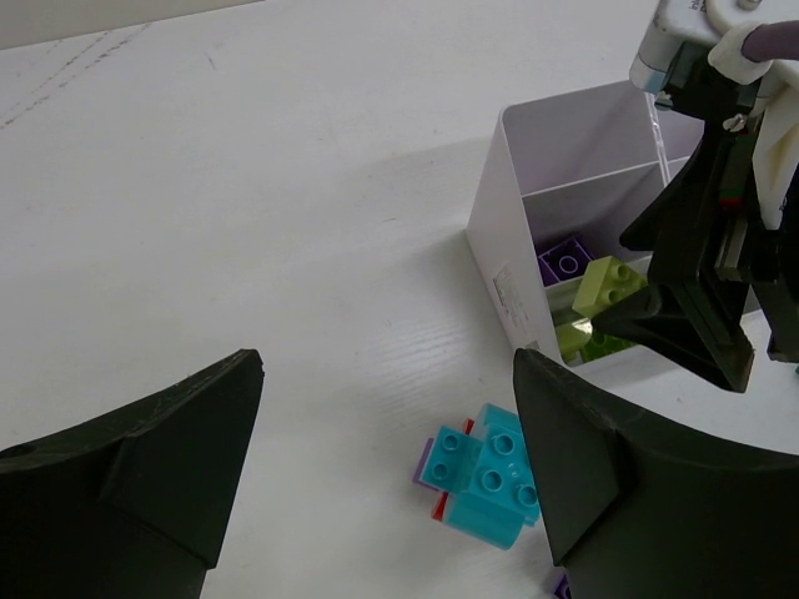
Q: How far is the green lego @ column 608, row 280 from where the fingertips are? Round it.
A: about 17 centimetres
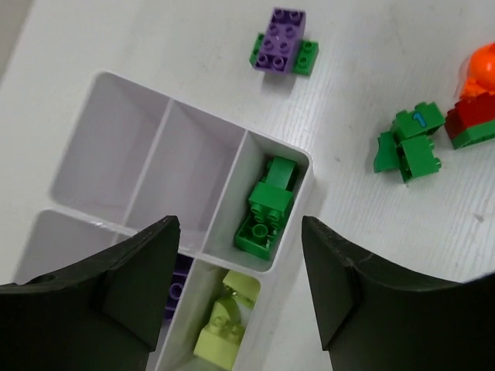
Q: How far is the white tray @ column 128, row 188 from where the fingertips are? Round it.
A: about 14 centimetres
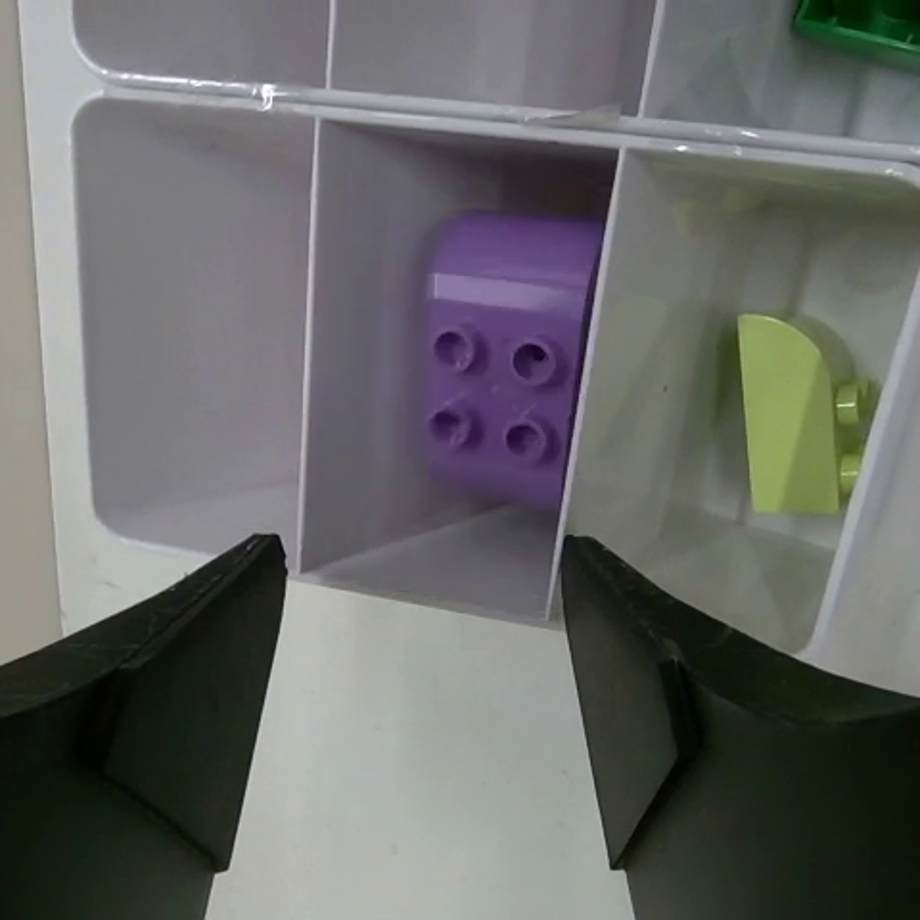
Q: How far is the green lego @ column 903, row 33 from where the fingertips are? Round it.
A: about 15 centimetres
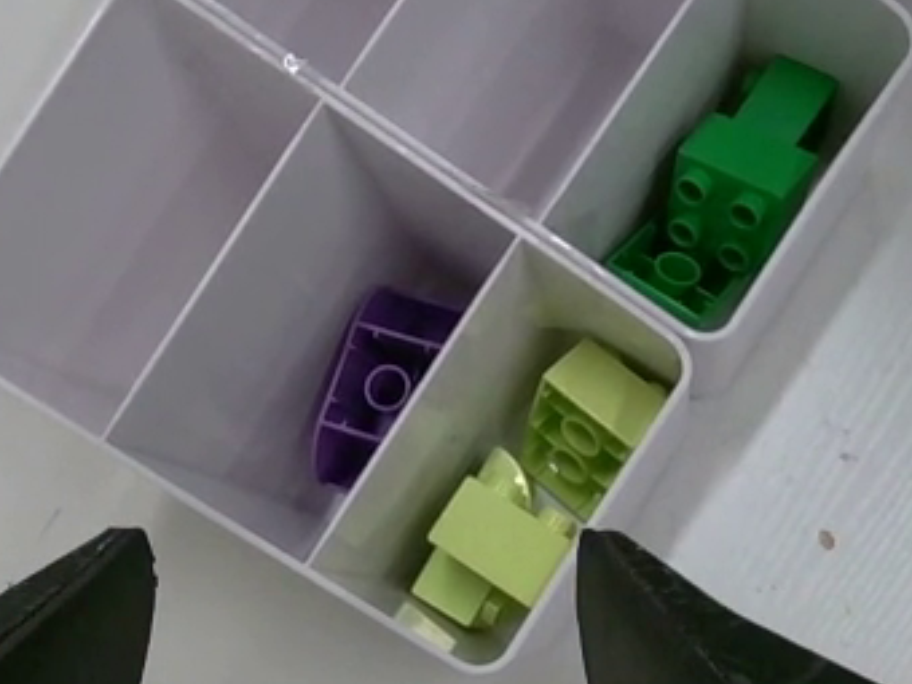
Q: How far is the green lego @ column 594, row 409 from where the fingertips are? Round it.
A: about 14 centimetres
